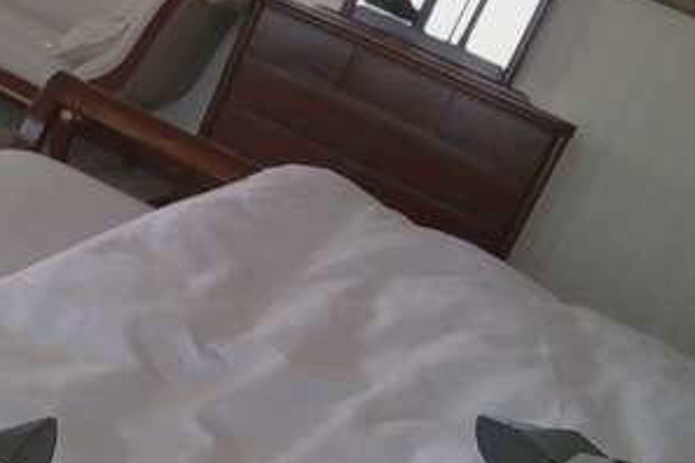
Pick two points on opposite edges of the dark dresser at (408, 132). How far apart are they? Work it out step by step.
True span ~ 110.4 cm
Edge pixels: (230, 61), (543, 186)
Apparent span = sqrt((543 - 230)**2 + (186 - 61)**2) = 337 px
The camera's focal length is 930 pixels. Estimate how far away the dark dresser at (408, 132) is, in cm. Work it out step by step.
Depth = focal length * true span / apparent span = 930 * 110.4 / 337 = 304.7 cm
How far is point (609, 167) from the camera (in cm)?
330.6
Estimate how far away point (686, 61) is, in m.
3.19
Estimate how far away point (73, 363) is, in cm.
58.7
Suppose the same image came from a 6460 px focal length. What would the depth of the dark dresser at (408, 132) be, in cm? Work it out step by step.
Depth = focal length * true span / apparent span = 6460 * 110.4 / 337 = 2116.3 cm
